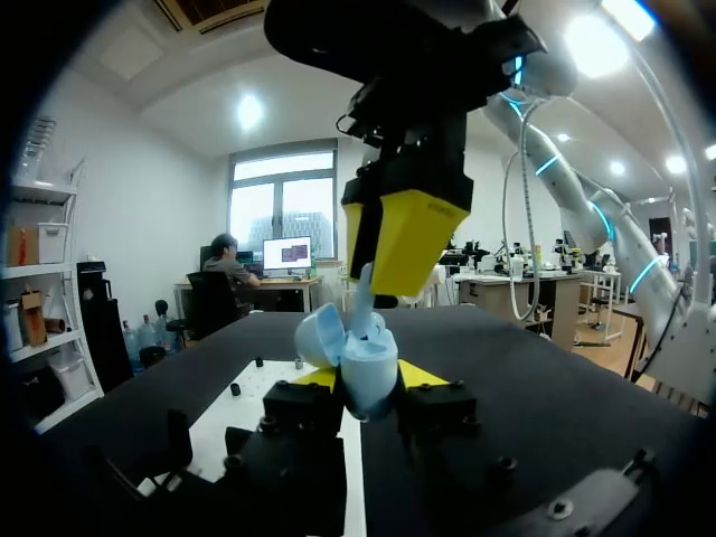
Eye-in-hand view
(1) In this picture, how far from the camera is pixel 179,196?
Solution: Roughly 196 centimetres from the viewpoint.
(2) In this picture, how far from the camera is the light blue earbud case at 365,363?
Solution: Roughly 9 centimetres from the viewpoint.
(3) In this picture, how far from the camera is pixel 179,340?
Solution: Roughly 166 centimetres from the viewpoint.
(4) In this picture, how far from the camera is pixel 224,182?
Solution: Roughly 277 centimetres from the viewpoint.
